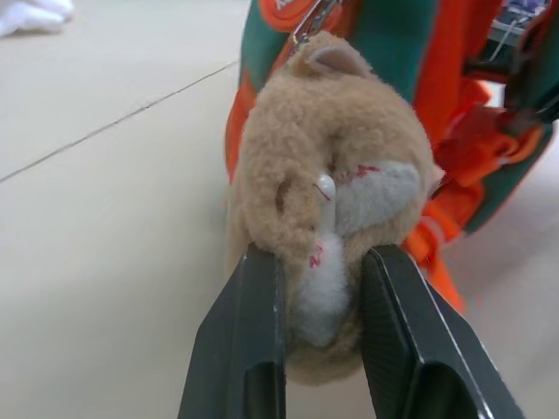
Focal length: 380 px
(1) Depth to the tan plush toy located at 330,207, please.
[A] 12.1 cm
[B] 5.6 cm
[C] 8.2 cm
Solution: C
(2) what is distance of the spot at pixel 269,186 to the camera
[A] 30.7 cm
[B] 19.6 cm
[C] 12.6 cm
[D] 8.0 cm
Solution: D
(3) From the spot at pixel 313,71, how far is the tan plush toy located at 330,207?
[A] 3.2 cm
[B] 6.7 cm
[C] 4.6 cm
[D] 9.7 cm
Solution: A
(4) Work out how far the spot at pixel 291,221 is from the spot at pixel 345,349.
[A] 18.6 cm
[B] 5.5 cm
[C] 3.0 cm
[D] 10.1 cm
Solution: C
(5) is the camera less than 20 cm away from the spot at pixel 339,106
[A] Yes
[B] No
Solution: A
(6) If I'm looking through this camera, how far away is the spot at pixel 291,221?
[A] 4.9 cm
[B] 8.0 cm
Solution: B
